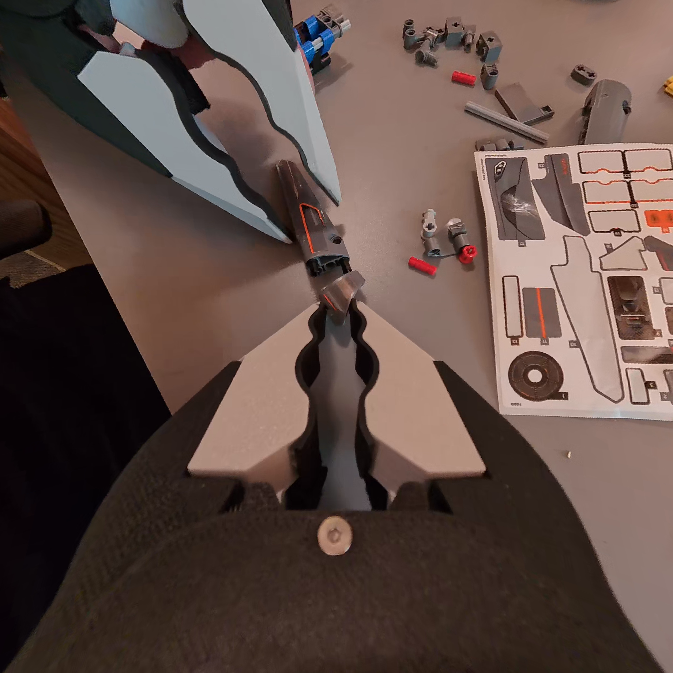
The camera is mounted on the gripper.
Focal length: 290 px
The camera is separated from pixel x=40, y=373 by 25cm.
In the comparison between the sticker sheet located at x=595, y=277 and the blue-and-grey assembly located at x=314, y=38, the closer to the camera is the sticker sheet.
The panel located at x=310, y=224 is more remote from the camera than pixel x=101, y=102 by 5cm.
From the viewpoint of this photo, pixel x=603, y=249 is 15cm away.
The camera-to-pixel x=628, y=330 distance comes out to 14cm.
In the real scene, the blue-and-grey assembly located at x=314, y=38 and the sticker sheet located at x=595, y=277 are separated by 23cm, point to point.
